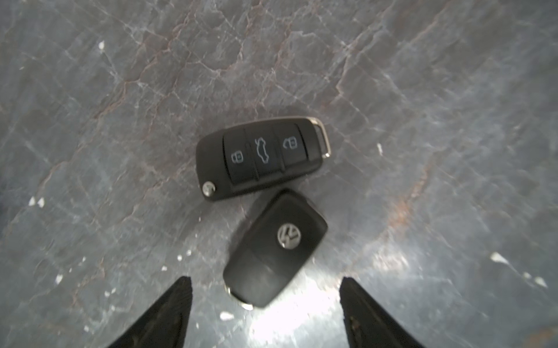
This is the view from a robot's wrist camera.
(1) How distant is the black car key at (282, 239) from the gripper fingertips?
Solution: 0.021 meters
